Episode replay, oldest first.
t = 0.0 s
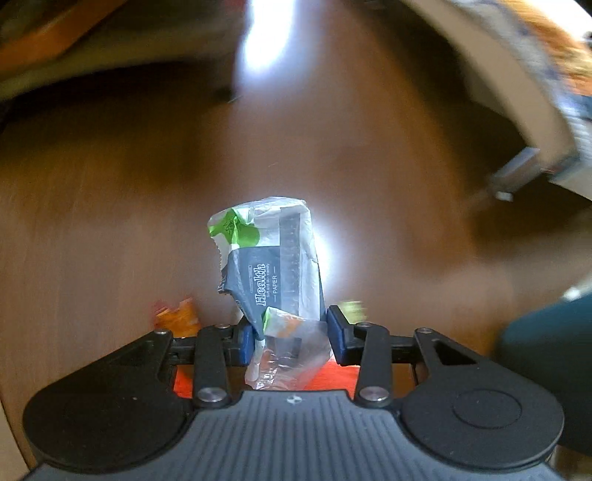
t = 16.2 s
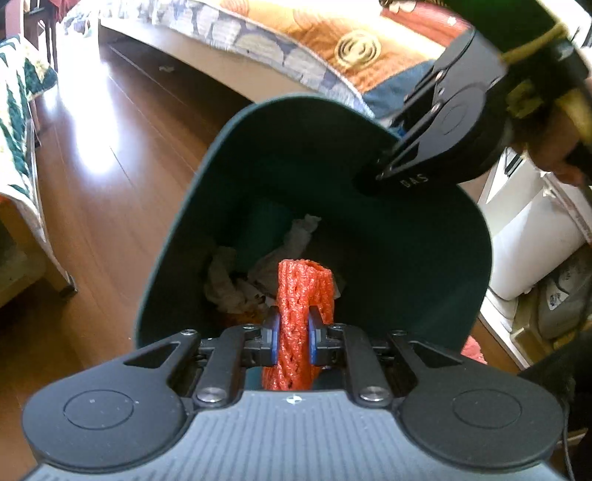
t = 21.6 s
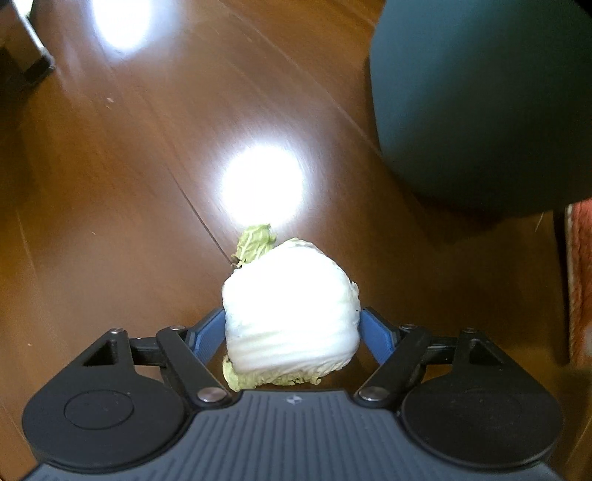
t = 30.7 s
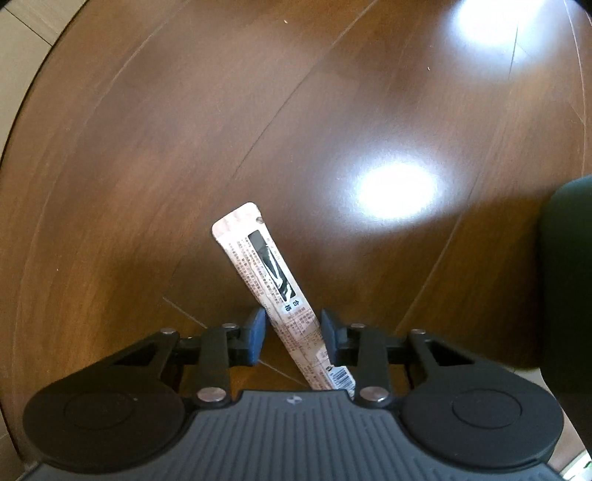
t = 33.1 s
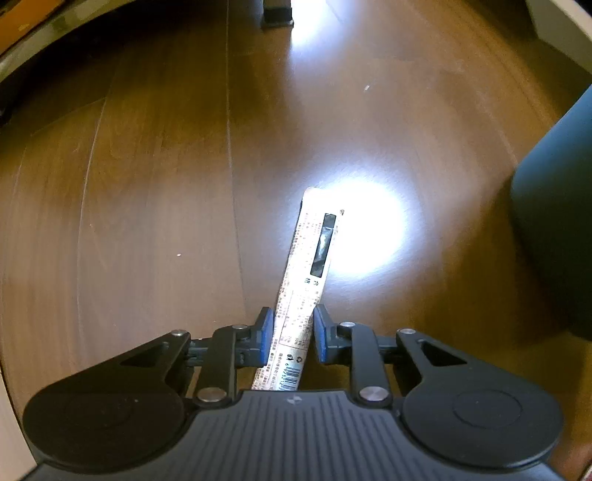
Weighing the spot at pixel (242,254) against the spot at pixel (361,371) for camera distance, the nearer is the spot at pixel (361,371).
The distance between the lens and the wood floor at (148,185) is 7.8 inches.
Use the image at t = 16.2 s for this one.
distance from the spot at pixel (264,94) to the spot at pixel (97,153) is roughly 18.0 inches
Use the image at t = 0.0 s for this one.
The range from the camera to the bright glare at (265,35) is 16.6 inches.
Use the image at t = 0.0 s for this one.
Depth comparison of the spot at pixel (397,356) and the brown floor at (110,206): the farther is the brown floor at (110,206).
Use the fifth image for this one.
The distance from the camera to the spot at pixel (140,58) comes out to 9.6 inches.
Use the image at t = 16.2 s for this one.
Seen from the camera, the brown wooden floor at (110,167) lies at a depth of 21.3 inches.
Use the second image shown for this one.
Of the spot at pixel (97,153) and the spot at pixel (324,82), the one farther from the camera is the spot at pixel (97,153).
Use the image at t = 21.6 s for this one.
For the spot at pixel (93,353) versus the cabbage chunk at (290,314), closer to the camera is the spot at pixel (93,353).
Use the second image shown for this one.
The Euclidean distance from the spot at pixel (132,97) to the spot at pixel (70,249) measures 24.4 inches.
